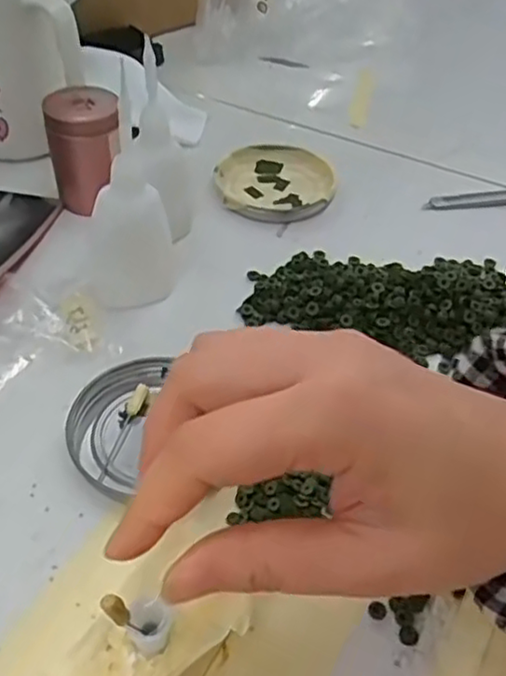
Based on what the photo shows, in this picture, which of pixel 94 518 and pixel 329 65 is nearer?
pixel 94 518

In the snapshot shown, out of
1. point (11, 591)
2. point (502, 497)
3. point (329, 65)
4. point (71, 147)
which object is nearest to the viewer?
point (502, 497)

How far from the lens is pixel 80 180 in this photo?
419 mm

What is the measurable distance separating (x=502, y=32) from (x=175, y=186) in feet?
2.606

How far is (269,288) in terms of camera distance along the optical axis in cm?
38.9

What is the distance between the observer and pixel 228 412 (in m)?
0.181

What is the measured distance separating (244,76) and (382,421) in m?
0.500

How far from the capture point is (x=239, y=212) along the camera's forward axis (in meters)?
0.443

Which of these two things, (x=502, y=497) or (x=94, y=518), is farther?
(x=94, y=518)

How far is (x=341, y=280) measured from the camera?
1.236 feet

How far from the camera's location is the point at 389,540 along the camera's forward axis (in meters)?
0.178

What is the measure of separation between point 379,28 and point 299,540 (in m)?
0.616

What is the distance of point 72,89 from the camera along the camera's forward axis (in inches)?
16.59

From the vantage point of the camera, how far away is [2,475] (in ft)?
0.981

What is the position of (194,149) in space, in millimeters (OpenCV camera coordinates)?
(-42, -134, 496)

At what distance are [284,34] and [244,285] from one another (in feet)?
1.068

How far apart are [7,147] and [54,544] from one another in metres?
0.291

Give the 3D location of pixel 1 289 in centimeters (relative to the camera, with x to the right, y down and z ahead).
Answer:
(-13.6, -2.6, 37.3)

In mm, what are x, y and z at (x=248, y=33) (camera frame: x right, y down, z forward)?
(-4, -263, 603)

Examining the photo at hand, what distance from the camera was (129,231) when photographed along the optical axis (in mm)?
352

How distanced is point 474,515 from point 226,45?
525mm

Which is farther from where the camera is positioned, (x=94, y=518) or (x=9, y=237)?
(x=9, y=237)

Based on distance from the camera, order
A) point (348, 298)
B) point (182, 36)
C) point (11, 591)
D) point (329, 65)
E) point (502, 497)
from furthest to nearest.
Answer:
point (329, 65), point (182, 36), point (348, 298), point (11, 591), point (502, 497)
